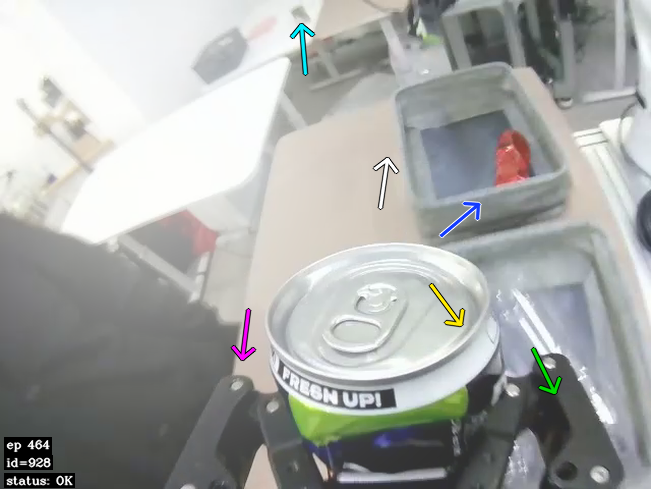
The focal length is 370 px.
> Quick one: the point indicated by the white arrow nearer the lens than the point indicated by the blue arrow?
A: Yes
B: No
B
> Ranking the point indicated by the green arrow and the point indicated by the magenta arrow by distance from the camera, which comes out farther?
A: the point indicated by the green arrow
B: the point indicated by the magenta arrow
B
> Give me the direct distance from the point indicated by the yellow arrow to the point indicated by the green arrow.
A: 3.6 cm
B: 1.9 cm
A
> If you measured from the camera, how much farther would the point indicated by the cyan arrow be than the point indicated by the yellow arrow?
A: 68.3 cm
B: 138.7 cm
B
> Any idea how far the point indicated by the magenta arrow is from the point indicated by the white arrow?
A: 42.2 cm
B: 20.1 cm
A
